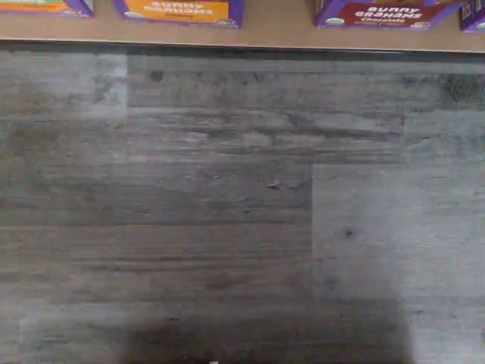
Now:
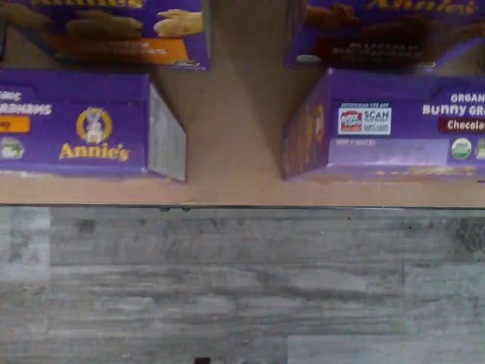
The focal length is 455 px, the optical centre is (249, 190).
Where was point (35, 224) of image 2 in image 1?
[115, 73]
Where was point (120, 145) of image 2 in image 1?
out of view
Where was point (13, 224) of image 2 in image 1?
[97, 72]
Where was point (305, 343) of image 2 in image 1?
[326, 170]
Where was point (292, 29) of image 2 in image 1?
out of view
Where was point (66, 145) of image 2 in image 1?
out of view
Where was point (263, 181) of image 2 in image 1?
[299, 28]
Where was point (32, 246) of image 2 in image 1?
[113, 90]
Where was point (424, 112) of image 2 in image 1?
out of view
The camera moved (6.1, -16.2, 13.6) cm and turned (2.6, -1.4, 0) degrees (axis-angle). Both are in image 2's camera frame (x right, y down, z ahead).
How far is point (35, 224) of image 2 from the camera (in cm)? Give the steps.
In image 1: (115, 73)
Lens distortion: small
Without the rotation = (115, 73) rotated by (-2.6, 1.4, 0) degrees = (128, 95)
Shift in y = 95 − 224 = -129 px
Pixels from centre = 95 − 190 = -95 px
Depth = (focal length × move down − pixels from centre × move ahead) ÷ shift = (455 × (-16.2) − (-95) × 13.6) ÷ (-129) = (-7371 − (-1292)) ÷ (-129) = -6079 ÷ (-129) = 47.1 cm
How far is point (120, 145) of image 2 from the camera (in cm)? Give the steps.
In image 1: out of view, so can't triangulate
Estimated depth ≈ 21.5 cm
